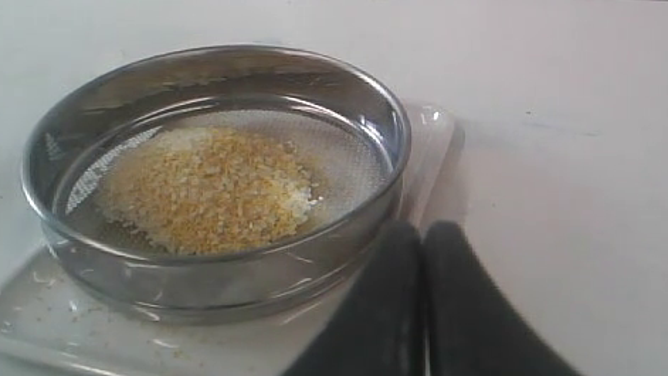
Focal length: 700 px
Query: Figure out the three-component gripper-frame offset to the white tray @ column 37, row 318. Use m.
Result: 0.177 to the left, 0.146 down, 0.179 forward
